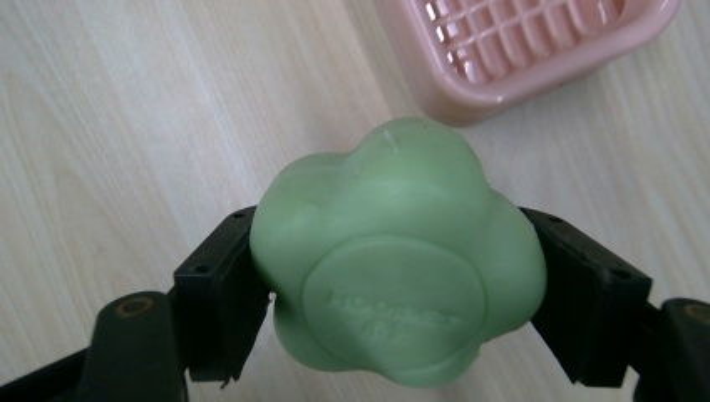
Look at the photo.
### I need the image direction: is the pink soap dish @ column 486, row 52 up or down from the soap bar @ column 397, row 253 in this shot?
Up.

### width of the soap bar @ column 397, row 253 less than 1 inch? (Y/N)
N.

### quick depth q: does the soap bar @ column 397, row 253 need to go farther from the cam or closer to the cam to get to the pink soap dish @ column 486, row 52?
Farther.

### which way must the pink soap dish @ column 486, row 52 travel sideways to end up centred in the photo?
Left.

